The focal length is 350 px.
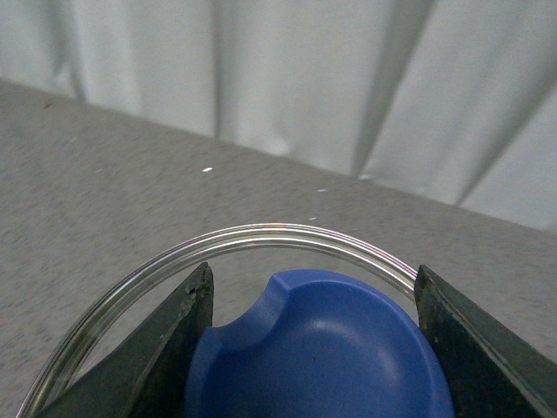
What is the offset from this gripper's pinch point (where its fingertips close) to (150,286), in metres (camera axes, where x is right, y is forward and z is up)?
(-0.061, 0.036, -0.010)

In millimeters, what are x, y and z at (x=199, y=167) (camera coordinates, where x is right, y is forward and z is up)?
(-92, 409, 55)

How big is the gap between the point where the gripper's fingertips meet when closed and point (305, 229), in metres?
0.06

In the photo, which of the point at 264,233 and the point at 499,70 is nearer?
the point at 264,233

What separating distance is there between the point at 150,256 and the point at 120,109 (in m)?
0.27

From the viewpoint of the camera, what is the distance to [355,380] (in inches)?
3.12

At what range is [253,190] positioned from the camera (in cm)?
39.0

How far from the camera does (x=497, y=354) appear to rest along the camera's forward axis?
6.6 centimetres

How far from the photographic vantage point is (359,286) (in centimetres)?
8.6

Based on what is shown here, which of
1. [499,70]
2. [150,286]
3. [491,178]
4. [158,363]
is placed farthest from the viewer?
[491,178]

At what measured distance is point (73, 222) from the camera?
0.33 metres

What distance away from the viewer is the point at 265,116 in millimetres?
423

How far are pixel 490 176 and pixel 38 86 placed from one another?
602mm

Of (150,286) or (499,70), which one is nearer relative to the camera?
(150,286)

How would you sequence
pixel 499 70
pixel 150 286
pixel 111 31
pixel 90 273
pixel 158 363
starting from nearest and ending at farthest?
1. pixel 158 363
2. pixel 150 286
3. pixel 90 273
4. pixel 499 70
5. pixel 111 31

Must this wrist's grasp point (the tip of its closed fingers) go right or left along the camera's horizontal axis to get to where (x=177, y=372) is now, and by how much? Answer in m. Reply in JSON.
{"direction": "left", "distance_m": 0.032}

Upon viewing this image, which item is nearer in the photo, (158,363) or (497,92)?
(158,363)

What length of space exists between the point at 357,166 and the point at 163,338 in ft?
1.25

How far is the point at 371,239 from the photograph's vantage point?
35.7 cm

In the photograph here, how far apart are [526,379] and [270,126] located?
0.40 m

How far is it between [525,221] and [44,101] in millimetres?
634

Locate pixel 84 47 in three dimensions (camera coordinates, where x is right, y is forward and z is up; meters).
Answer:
(-0.243, 0.433, 0.210)

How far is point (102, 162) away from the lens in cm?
39.7

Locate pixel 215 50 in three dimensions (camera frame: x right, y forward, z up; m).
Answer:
(-0.070, 0.389, 0.185)

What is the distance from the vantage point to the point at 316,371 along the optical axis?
0.263 feet

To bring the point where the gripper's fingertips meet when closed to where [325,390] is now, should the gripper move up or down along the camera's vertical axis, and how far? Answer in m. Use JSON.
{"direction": "down", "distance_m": 0.021}

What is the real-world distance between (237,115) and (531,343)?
384 mm
